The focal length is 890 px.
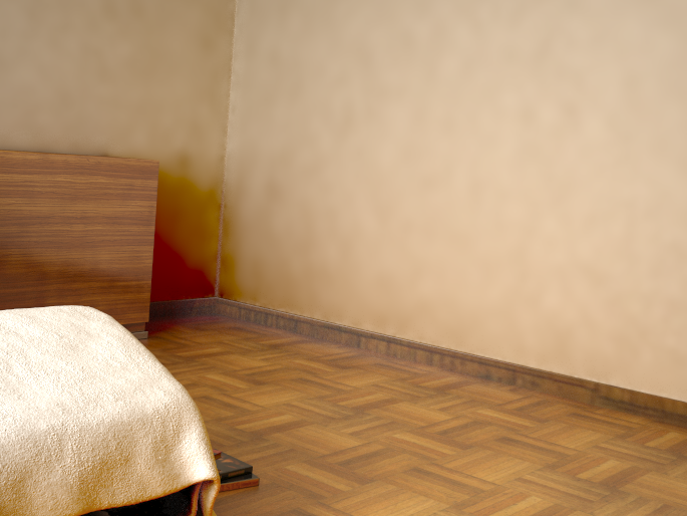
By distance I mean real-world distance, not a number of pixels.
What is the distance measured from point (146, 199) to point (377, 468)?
2156mm

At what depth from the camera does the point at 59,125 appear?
4.51 m

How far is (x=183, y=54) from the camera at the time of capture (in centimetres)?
500

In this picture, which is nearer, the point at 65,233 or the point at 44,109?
the point at 65,233

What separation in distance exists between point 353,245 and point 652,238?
163 cm

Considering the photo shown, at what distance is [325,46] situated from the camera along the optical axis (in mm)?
4749

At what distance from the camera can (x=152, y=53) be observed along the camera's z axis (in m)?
4.86

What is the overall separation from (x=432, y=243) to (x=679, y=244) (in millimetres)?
1223

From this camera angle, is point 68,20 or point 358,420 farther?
point 68,20

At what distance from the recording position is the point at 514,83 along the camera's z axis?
3956 mm

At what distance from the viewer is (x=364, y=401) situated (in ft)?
11.8

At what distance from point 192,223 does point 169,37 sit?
1.07 meters

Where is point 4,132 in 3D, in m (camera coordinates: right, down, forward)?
(-1.63, -0.61, 4.31)

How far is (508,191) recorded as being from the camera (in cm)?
400

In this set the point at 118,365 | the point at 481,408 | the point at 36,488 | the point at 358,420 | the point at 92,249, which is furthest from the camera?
the point at 92,249

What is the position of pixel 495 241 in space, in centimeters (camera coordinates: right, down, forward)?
(70, -8, 406)

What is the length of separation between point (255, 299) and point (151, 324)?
0.60 meters

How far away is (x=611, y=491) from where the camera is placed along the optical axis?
273 centimetres

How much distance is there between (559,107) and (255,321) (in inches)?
88.0

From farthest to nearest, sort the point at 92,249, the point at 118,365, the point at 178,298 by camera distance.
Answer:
the point at 178,298, the point at 92,249, the point at 118,365

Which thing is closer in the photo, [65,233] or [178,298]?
[65,233]

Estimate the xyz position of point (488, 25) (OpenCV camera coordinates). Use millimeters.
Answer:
(680, -1084, 4040)

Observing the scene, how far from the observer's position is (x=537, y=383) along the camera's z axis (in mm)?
3937
